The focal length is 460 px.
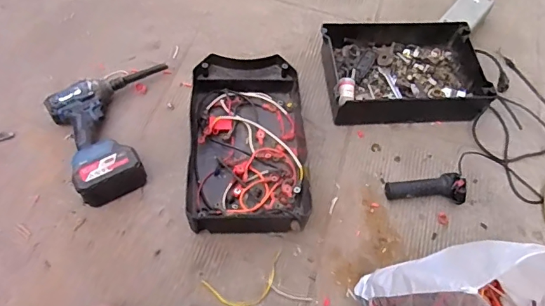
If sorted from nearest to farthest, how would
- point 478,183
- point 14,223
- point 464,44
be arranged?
point 14,223 < point 478,183 < point 464,44

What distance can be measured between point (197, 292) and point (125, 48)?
55.2 centimetres

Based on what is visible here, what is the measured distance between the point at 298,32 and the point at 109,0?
44.6cm

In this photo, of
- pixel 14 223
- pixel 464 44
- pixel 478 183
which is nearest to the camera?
pixel 14 223

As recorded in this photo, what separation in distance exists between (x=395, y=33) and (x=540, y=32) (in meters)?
0.39

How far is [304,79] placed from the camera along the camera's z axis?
100.2 cm

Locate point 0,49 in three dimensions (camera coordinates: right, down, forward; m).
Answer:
(-0.578, -0.219, 0.967)

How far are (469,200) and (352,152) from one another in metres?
0.24

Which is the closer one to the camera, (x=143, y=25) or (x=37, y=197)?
(x=37, y=197)

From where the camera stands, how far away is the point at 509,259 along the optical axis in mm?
506

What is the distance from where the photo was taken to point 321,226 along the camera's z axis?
32.49 inches

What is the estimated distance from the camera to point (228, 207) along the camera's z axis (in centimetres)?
81.3

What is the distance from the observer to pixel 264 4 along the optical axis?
1097 mm

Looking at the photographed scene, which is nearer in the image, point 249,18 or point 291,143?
point 291,143

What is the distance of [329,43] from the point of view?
95.7 centimetres

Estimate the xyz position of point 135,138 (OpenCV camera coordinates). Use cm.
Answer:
(-26.5, -2.8, 88.1)

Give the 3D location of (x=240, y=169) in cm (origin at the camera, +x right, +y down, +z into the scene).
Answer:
(-6.0, 3.0, 84.7)

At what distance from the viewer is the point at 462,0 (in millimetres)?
1069

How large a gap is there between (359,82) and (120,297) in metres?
0.63

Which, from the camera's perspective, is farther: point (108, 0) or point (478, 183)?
point (108, 0)

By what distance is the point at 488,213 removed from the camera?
0.86 meters

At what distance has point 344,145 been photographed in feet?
3.01

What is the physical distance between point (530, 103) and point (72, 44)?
39.66 inches
